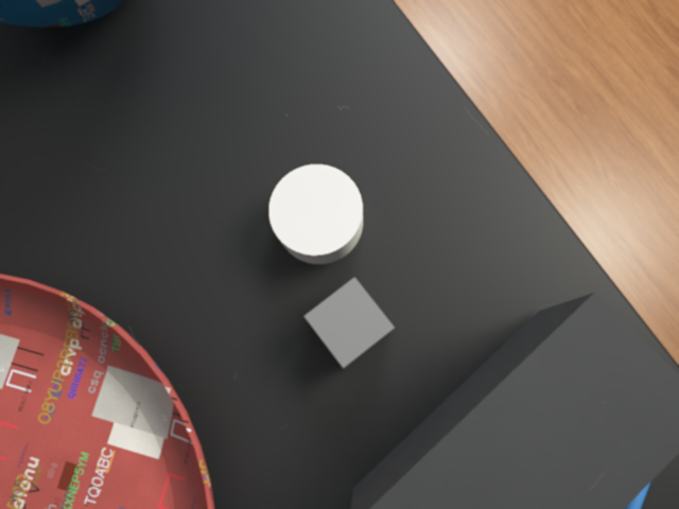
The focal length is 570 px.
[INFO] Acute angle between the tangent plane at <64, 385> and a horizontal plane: 0°
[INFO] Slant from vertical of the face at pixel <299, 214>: 90°
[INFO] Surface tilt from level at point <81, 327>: 26°
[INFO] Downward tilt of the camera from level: 79°
